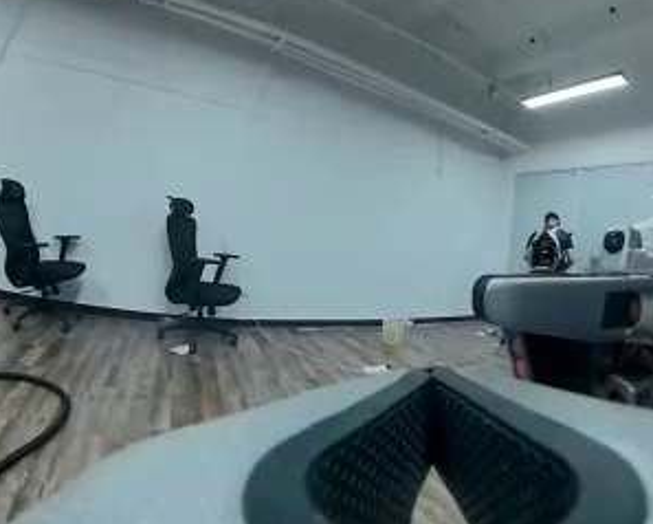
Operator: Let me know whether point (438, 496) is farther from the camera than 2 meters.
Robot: Nope
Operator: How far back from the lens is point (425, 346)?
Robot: Roughly 3.42 meters
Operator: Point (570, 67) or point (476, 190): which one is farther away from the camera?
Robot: Point (476, 190)
